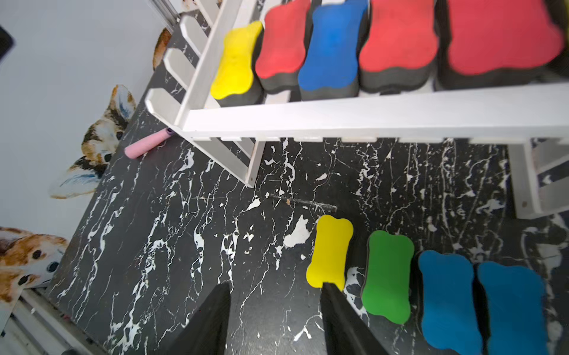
With the gripper as reference, the yellow eraser at column 330, row 250 sits to the right.
The forward distance from the fingertips along the approach axis to the yellow eraser at column 330, row 250 is 10 cm.
